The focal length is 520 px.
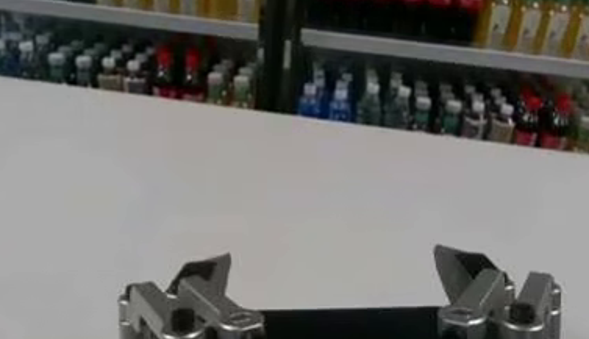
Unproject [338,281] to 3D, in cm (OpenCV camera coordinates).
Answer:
(3.2, 8.2, 37.9)

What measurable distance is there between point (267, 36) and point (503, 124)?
638 millimetres

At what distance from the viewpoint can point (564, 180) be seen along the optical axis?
541 millimetres

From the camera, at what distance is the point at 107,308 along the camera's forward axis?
344 millimetres

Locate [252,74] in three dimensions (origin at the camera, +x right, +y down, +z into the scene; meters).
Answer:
(-0.113, -0.261, 1.418)

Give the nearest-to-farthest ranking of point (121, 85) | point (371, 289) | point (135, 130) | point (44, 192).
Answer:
point (371, 289)
point (44, 192)
point (135, 130)
point (121, 85)

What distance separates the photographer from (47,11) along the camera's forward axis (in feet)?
4.300

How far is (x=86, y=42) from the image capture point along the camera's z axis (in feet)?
5.029

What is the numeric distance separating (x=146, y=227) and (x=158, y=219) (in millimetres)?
13

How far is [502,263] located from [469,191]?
11.1 cm

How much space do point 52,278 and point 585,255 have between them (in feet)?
1.362

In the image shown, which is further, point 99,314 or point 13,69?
point 13,69

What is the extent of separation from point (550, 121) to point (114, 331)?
125.9 centimetres

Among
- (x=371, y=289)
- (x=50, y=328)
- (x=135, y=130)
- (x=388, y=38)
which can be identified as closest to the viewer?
(x=50, y=328)

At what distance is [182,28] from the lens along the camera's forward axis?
1292mm

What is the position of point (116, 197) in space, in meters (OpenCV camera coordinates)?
(-0.151, 0.024, 0.452)

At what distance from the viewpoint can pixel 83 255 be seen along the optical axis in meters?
0.385

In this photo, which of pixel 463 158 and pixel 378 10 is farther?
pixel 378 10

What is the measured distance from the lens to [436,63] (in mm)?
1504

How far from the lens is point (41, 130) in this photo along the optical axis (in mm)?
546

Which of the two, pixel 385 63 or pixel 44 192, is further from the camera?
pixel 385 63

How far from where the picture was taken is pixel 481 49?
48.77 inches
